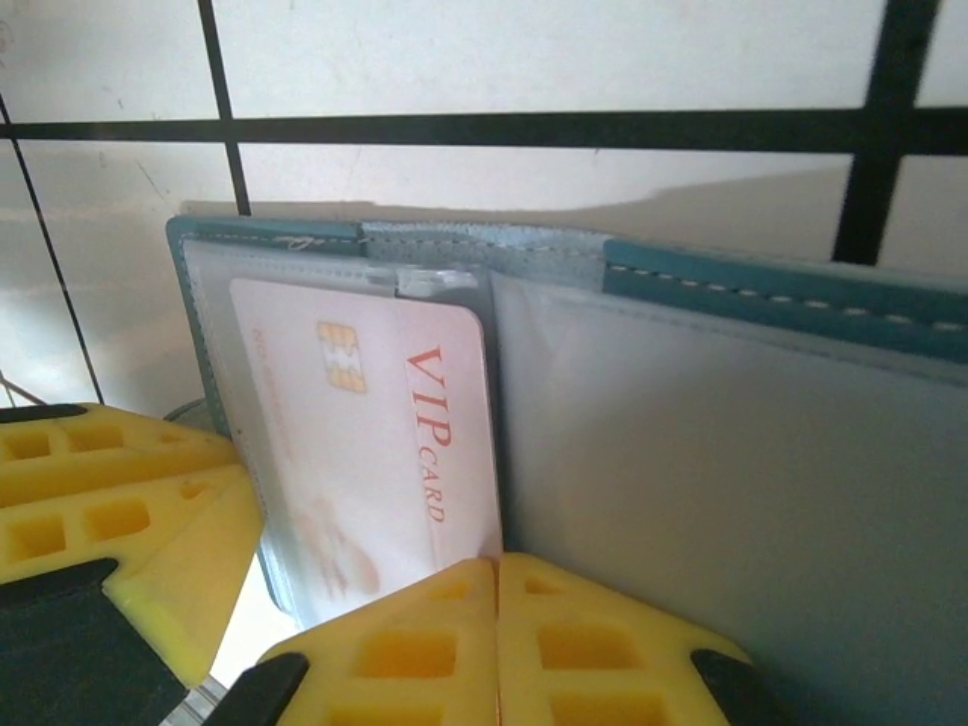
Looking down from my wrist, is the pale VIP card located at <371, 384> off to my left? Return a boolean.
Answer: True
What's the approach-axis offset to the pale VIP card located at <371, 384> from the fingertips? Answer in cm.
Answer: Still 1.6 cm.
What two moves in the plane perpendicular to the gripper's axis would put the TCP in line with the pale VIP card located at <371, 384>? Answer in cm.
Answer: You'd move 2.0 cm to the left and 2.8 cm up.
